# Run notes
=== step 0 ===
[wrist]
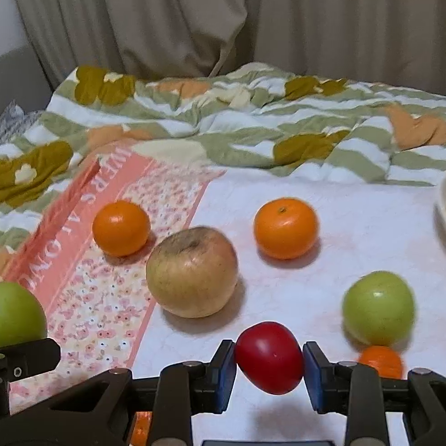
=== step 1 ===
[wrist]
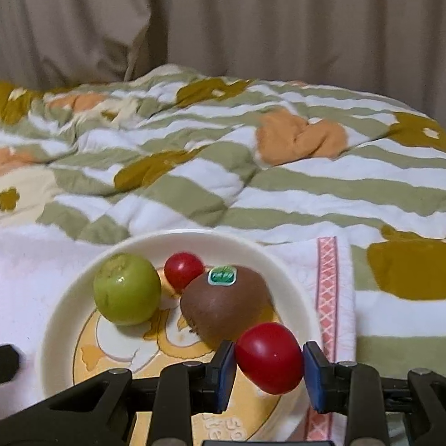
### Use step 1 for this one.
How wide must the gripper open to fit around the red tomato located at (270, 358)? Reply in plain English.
Approximately 0.026 m.

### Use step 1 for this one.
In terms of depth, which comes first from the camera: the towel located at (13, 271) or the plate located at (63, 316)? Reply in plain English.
The plate sits closer.

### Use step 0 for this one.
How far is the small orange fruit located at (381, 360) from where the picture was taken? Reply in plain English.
I'd estimate 0.206 m.

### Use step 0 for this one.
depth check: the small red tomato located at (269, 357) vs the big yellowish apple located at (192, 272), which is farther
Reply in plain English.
The big yellowish apple is the farther one.

